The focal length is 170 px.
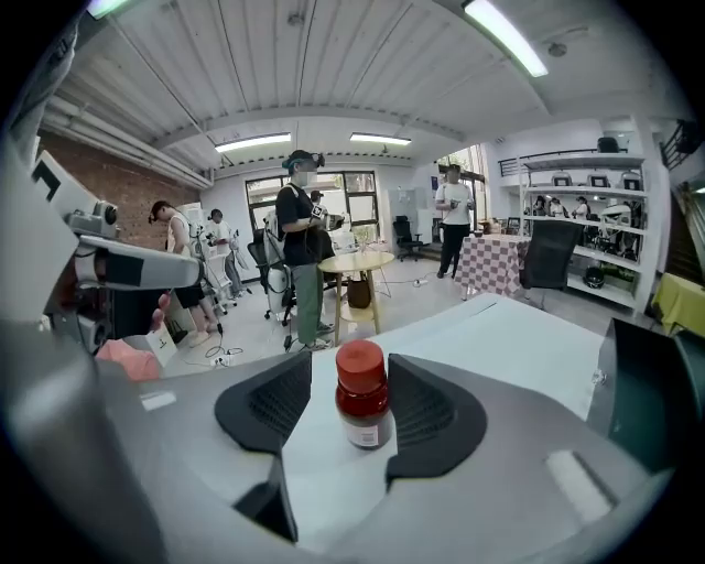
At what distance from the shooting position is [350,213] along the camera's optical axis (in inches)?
189.76

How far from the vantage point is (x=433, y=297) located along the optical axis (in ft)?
6.822

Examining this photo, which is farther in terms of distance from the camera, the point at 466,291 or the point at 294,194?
the point at 466,291

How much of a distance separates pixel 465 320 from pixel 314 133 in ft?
12.800

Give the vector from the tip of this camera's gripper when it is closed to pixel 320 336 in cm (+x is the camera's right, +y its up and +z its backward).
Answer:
(-29.5, -53.5, -146.5)

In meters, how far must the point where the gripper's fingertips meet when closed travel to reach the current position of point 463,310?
0.305

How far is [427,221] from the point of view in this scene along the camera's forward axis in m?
4.671

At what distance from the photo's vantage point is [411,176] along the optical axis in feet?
15.432

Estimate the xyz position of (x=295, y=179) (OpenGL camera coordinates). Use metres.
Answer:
(-0.408, 0.727, -1.105)

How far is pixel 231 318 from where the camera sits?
2.141 meters

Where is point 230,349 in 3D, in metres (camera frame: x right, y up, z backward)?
(-1.280, -0.781, -1.474)

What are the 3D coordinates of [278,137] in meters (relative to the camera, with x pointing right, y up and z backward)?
(-1.122, 2.162, -2.013)

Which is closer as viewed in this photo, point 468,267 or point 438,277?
point 468,267

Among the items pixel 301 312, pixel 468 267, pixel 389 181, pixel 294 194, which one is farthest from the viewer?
pixel 389 181

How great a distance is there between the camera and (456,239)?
2.323 m

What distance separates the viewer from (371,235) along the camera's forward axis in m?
5.192

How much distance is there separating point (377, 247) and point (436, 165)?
3.767 metres

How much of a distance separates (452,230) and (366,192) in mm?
3266

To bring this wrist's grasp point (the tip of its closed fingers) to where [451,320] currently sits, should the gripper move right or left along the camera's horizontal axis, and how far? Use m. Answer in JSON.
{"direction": "right", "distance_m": 0.194}

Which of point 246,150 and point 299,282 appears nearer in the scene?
point 299,282

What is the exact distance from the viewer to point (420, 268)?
11.038 ft

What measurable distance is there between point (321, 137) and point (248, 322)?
3.714 meters

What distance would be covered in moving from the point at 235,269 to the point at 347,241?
2.594 metres

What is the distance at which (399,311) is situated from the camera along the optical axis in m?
1.894

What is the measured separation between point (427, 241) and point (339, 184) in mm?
3131

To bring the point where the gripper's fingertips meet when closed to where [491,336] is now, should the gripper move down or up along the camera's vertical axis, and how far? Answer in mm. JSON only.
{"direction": "down", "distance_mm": 45}

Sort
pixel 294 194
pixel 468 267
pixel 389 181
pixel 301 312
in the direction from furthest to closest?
pixel 389 181 > pixel 468 267 > pixel 301 312 > pixel 294 194
